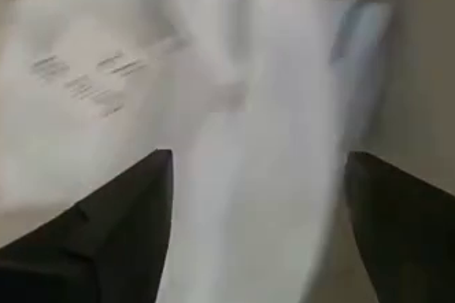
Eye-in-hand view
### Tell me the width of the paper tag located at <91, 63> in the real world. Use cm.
Side to side, the width of the paper tag located at <91, 63> is about 4.6cm.

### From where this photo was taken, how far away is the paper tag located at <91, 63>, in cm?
The paper tag located at <91, 63> has a depth from the camera of 22.9cm.

